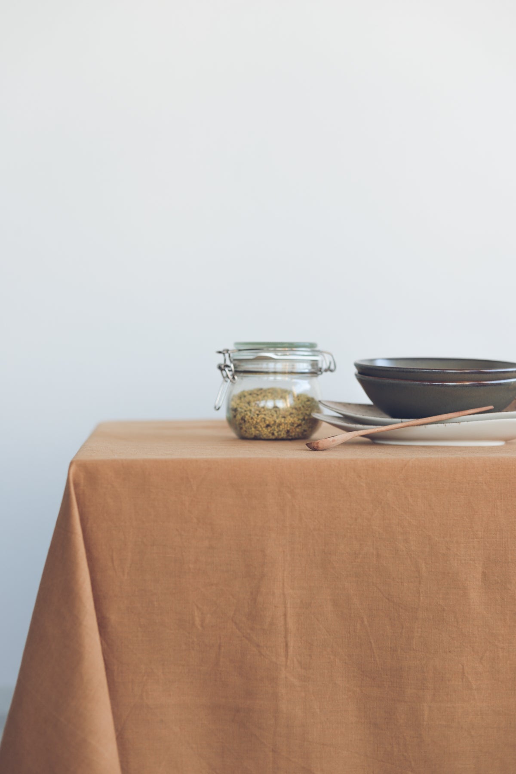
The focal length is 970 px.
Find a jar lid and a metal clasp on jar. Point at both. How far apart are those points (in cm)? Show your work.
Jar lid: at (276, 358), depth ≈ 103.6 cm
Metal clasp on jar: at (225, 376), depth ≈ 108.7 cm
Difference across the image ≈ 5.9 cm
Depth difference = 108.7 - 103.6 = 5.1 cm
Straight-line distance = √(difference across the image² + depth difference²) = √(5.9² + 5.1²) = 7.8 cm
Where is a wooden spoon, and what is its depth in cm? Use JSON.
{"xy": [387, 427], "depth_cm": 95.2}
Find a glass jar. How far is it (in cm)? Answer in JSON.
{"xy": [272, 388], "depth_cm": 103.8}
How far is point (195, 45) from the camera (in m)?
1.381
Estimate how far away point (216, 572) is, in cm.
84.3
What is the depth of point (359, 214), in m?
1.423
